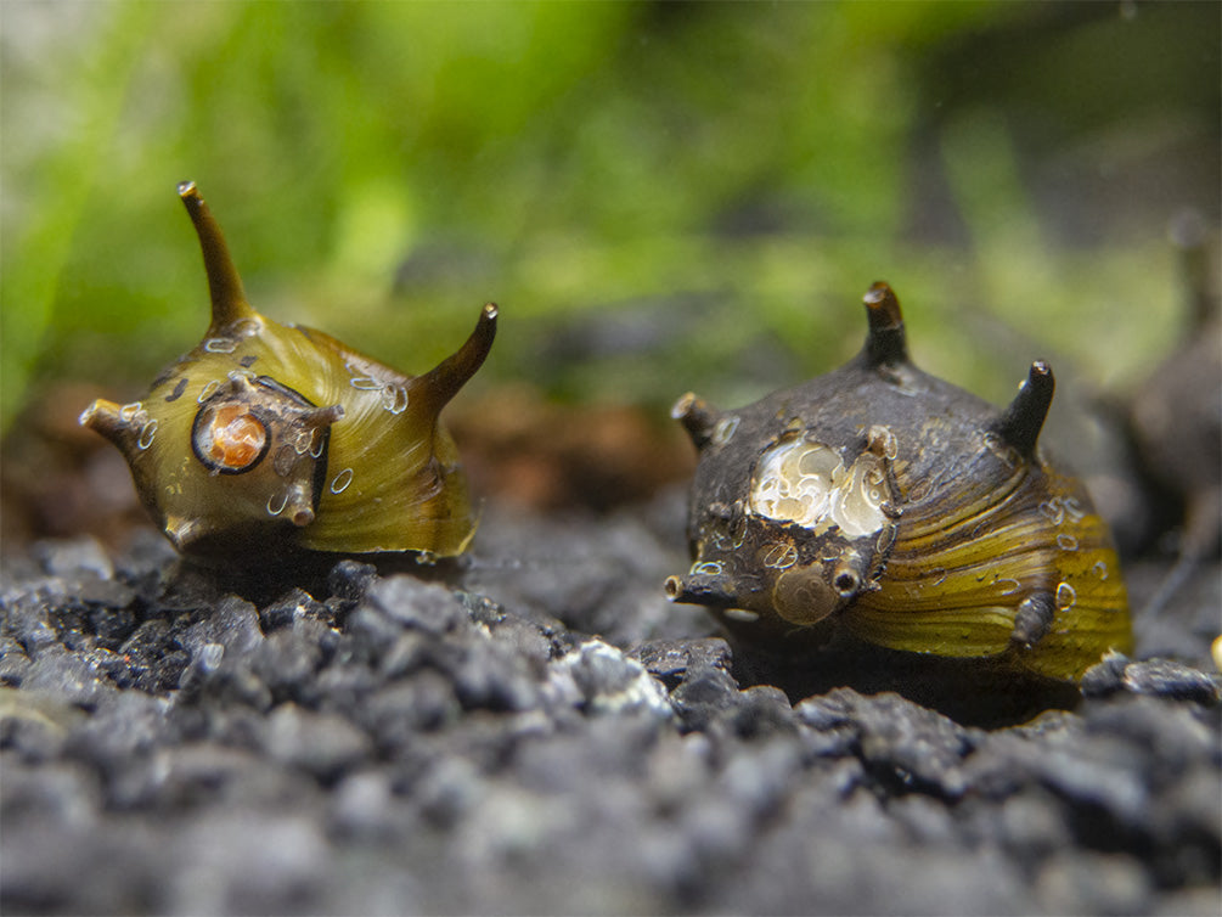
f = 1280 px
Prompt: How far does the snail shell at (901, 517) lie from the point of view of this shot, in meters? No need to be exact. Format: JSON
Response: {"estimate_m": 0.04}

